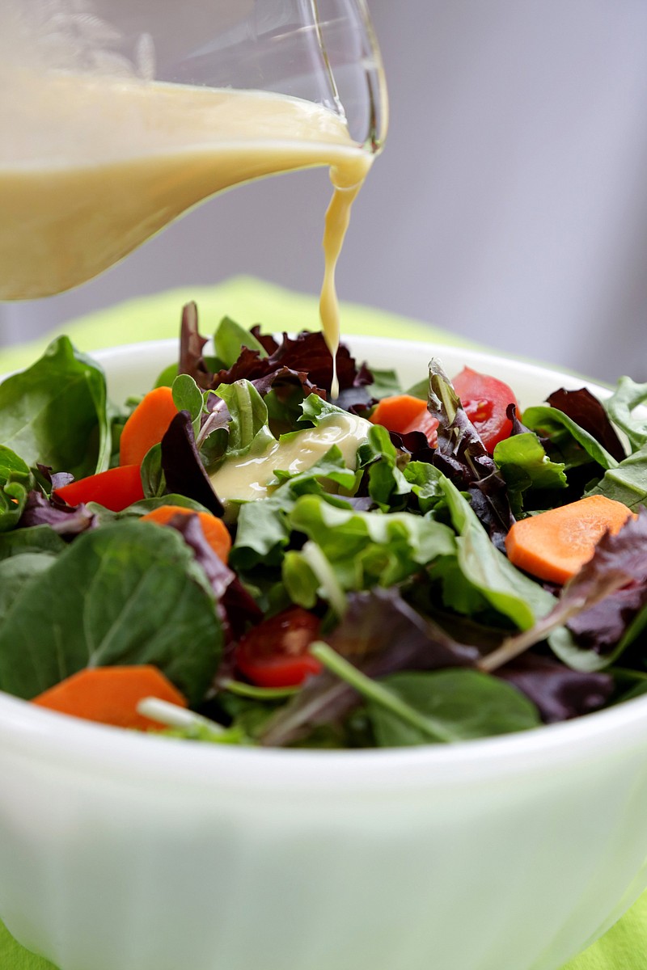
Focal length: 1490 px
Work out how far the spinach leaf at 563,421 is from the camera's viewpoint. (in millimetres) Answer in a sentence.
The estimated depth of the spinach leaf at 563,421 from the camera is 471 millimetres.
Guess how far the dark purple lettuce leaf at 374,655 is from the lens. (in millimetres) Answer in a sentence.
The camera is separated from the dark purple lettuce leaf at 374,655 by 329 millimetres.
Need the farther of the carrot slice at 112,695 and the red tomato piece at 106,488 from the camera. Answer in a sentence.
Of the carrot slice at 112,695 and the red tomato piece at 106,488, the more remote from the camera is the red tomato piece.
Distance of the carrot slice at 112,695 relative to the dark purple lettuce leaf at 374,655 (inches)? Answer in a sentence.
Taking depth into account, the dark purple lettuce leaf at 374,655 and the carrot slice at 112,695 are 2.3 inches apart.
